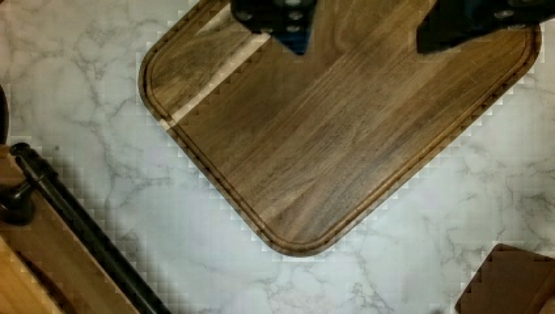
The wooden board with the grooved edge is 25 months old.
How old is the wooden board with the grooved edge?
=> The wooden board with the grooved edge is 25 months old.
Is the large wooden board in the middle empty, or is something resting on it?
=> Empty
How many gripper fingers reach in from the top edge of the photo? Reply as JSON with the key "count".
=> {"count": 2}
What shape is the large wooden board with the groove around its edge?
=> Rectangle with rounded corners
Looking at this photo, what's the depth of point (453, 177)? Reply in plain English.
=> In this image, the depth of point (453, 177) is roughly 44.5 centimetres.
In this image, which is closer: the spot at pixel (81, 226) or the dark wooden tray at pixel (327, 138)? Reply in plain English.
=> When the spot at pixel (81, 226) and the dark wooden tray at pixel (327, 138) are compared by distance to the camera, the closer is the spot at pixel (81, 226).
